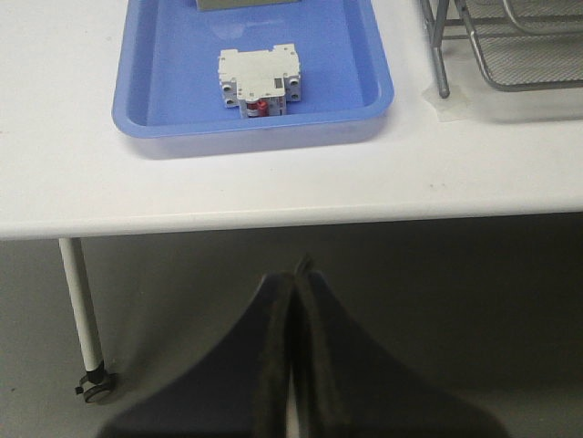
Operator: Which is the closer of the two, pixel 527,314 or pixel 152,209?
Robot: pixel 152,209
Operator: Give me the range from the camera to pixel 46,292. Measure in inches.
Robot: about 48.1 in
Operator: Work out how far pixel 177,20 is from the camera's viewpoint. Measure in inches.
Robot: about 20.1 in
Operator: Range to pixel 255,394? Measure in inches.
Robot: about 2.6 in
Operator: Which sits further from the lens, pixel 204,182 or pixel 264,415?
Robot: pixel 204,182
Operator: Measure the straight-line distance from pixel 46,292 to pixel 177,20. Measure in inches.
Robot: about 39.4 in
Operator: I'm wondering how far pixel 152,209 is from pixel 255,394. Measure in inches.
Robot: about 13.8 in
